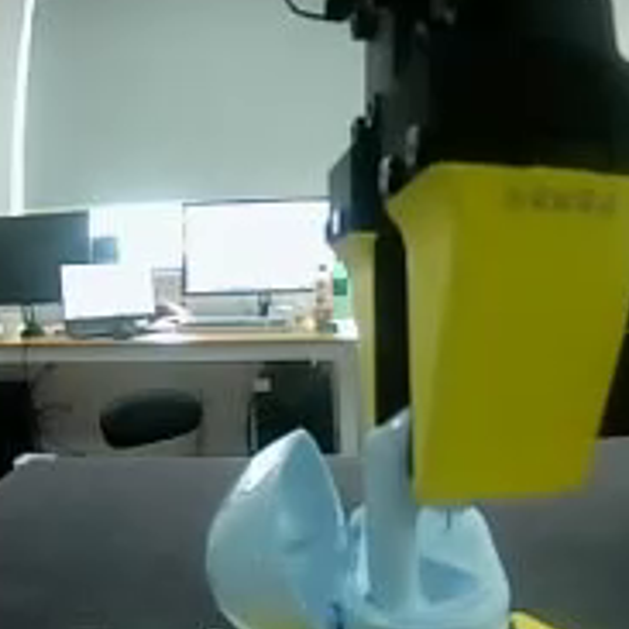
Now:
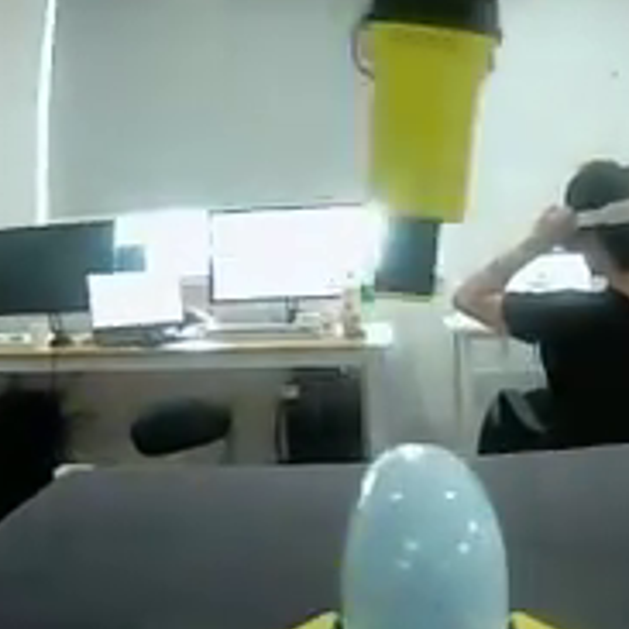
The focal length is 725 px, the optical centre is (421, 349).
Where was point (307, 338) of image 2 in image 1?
[279, 331]
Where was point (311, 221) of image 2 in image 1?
[282, 215]
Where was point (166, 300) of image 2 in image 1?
[139, 292]
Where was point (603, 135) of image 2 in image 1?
hidden
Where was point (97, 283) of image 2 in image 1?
[71, 274]
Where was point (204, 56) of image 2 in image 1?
[181, 47]
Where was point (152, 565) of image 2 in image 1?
[107, 555]
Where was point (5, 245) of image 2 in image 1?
out of view
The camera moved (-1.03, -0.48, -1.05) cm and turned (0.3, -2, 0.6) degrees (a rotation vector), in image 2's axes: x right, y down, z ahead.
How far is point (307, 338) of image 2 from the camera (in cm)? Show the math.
In image 1: (279, 331)
Lens distortion: small
With the camera's turn undone = (279, 331) rotated by (-0.3, 2, -0.6) degrees = (305, 336)
Disparity in x = 305 - 307 = -2 px, too small to triangulate
Estimated depth ~ 209.0 cm
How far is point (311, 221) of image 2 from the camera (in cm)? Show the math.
In image 1: (282, 215)
Lens distortion: small
With the camera's turn undone = (282, 215) rotated by (-0.3, 2, -0.6) degrees = (307, 221)
Disparity in x = 307 - 311 = -4 px, too small to triangulate
Estimated depth ~ 234.9 cm
